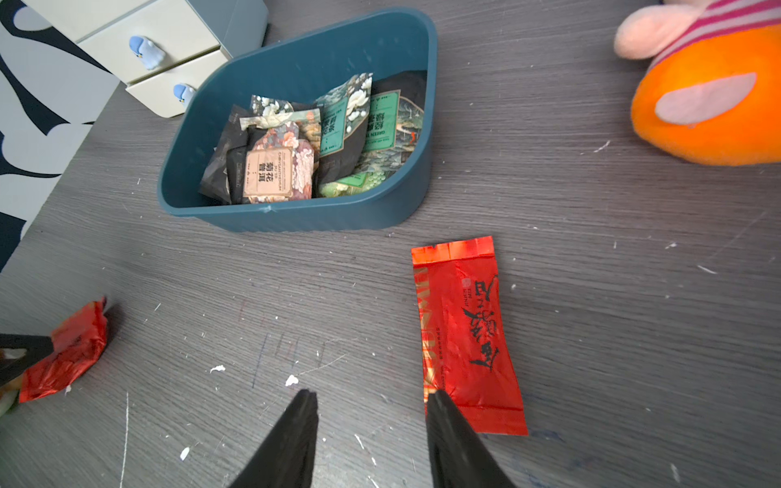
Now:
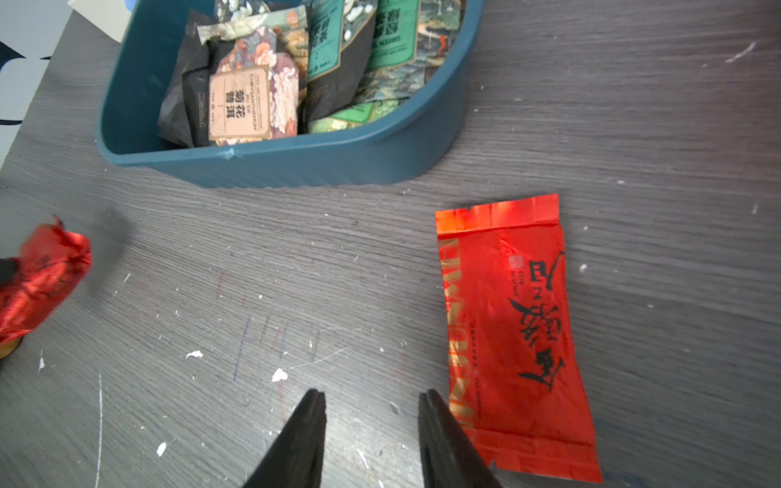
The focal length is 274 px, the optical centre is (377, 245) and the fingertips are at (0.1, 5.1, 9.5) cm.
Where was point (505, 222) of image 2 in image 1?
[458, 255]
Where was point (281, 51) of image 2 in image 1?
[301, 137]
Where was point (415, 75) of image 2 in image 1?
[395, 157]
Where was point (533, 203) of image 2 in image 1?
[476, 242]
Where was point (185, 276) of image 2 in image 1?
[211, 303]
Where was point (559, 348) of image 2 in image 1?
[496, 341]
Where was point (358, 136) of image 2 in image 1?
[359, 198]
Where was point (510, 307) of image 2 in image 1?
[463, 314]
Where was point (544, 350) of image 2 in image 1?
[486, 343]
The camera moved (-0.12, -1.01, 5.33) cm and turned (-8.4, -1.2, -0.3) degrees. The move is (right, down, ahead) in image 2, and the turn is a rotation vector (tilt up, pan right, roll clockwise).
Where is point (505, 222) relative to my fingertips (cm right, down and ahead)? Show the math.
Match in image 1: (458, 255)
Lens distortion: small
Corrected for the turn = (458, 255) rotated by (8.4, 1.2, 0.3) degrees = (465, 215)
Disparity in x = 465 - 505 = -40 px
Pixels from centre = 465 - 377 = 88 px
Depth = (focal length · move right - pixels from centre · move ahead) / disparity = (274 · (-0.12) - 88 · 5.33) / (-40) = (-32.88 - 469.04) / (-40) = -501.92 / (-40) = 12.5 cm
Right of the camera = (x - centre x) · depth / focal length = (505 - 377) · 12.5 / 274 = 5.8 cm
Down from the camera = (y - centre y) · depth / focal length = (222 - 245) · 12.5 / 274 = -1.0 cm
From the fingertips = (right, down, depth) - fingertips = (5.8, -1.0, 12.5) - (0.1, 5.1, 9.5) = (5.7, -6.1, 3.0) cm
Between the fingers? no
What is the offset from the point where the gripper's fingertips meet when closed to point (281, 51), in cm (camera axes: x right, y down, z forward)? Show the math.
Match in image 1: (301, 137)
Lens distortion: small
Corrected for the turn = (301, 137) rotated by (8.4, 1.2, 0.3) degrees = (303, 88)
Disparity in y = 88 - 51 = 37 px
Pixels from centre = 88 - 245 = -157 px
Depth = (focal length · move down - pixels from centre · move ahead) / disparity = (274 · (-1.01) - (-157) · 5.33) / 37 = (-276.74 - (-836.81)) / 37 = 560.07 / 37 = 15.1 cm
Right of the camera ≈ -5.3 cm
Down from the camera ≈ -10.0 cm
From the fingertips = (right, down, depth) - fingertips = (-5.3, -10.0, 15.1) - (0.1, 5.1, 9.5) = (-5.4, -15.1, 5.6) cm
Between the fingers? no
